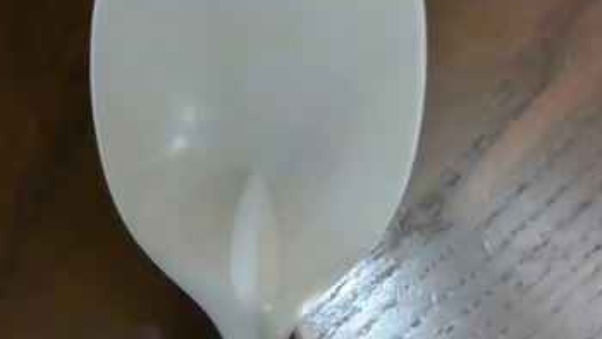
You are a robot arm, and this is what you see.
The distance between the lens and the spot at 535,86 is 81 millimetres.
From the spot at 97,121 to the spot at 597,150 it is 71 millimetres.
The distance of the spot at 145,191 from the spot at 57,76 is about 19 millimetres.
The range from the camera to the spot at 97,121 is 72 millimetres.
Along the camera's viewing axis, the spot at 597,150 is 86 millimetres out.
